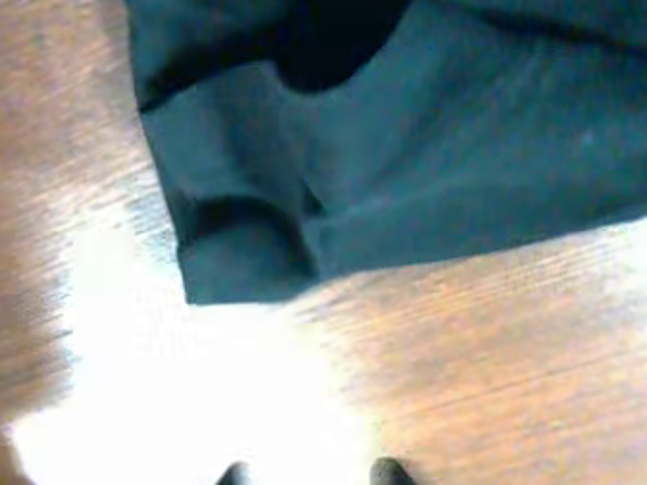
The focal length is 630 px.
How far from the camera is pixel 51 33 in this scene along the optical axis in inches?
5.81

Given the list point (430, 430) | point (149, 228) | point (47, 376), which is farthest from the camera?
point (430, 430)

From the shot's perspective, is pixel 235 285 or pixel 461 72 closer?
pixel 461 72

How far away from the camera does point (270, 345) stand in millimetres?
207

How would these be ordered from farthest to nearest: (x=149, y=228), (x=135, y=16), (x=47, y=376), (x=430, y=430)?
(x=430, y=430), (x=47, y=376), (x=149, y=228), (x=135, y=16)

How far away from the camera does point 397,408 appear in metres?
0.228

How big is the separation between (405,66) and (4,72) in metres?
0.096

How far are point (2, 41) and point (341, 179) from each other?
86mm

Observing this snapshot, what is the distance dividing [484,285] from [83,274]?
0.123 meters

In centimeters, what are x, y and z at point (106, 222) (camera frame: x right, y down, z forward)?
(-6.2, -0.6, 17.8)

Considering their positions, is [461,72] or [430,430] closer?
[461,72]

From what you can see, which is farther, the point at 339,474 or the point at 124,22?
the point at 339,474

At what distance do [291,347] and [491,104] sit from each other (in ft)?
0.339

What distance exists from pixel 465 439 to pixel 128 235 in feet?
0.488

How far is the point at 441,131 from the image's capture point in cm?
14.9

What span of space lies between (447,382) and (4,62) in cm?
16.7

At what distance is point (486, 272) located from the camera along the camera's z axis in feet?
0.632

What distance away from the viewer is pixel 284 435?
0.770ft

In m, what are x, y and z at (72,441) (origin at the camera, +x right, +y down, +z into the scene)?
(-0.095, 0.076, 0.232)

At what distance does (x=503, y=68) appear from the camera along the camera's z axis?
0.478ft

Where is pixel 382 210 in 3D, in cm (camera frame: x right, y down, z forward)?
(1.6, -0.8, 16.7)

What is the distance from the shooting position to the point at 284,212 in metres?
0.169

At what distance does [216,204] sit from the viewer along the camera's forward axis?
168mm
